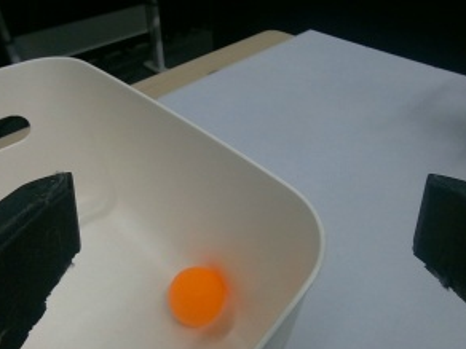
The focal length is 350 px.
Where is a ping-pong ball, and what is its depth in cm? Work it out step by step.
Pixel: (197, 292)
Opposite edges: (197, 266), (197, 325)
Size in the image = 325 - 266 = 59 px
Real size ≈ 4.0 cm
Depth = focal length × real size / size in the image = 350 × 4.0 / 59 = 23.7 cm
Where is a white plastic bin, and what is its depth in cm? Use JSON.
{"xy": [184, 206], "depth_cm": 24.8}
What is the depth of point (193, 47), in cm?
246.6
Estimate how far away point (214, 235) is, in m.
0.234
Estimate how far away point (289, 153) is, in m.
0.422
